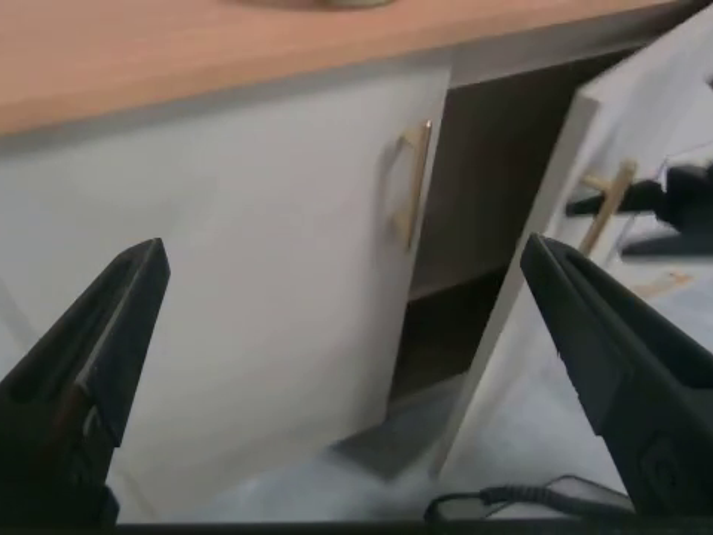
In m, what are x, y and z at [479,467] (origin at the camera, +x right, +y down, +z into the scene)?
(0.224, 0.370, 0.910)

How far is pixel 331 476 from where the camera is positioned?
2.809 feet

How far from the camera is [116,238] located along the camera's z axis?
0.332m

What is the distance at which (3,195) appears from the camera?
0.877 feet

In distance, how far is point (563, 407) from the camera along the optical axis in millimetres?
1014

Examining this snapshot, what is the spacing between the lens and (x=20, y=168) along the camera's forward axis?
10.36 inches

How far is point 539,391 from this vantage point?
1030 millimetres

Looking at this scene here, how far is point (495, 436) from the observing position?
3.135 feet

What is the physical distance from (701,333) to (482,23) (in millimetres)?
1113

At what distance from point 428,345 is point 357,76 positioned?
66.0 centimetres

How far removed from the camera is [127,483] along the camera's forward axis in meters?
0.595

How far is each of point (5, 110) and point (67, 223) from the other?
86 mm

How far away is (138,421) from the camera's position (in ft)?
1.674

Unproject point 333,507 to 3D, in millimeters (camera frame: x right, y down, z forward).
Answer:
(-42, 414, 824)

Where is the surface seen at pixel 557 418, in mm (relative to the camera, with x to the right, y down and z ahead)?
(399, 302, 998)
